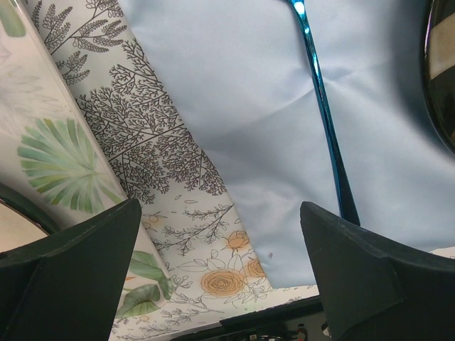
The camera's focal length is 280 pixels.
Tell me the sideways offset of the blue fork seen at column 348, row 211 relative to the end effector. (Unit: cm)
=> Close to 8.9 cm right.
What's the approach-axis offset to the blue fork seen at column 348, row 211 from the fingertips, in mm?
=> That'd be 21 mm.
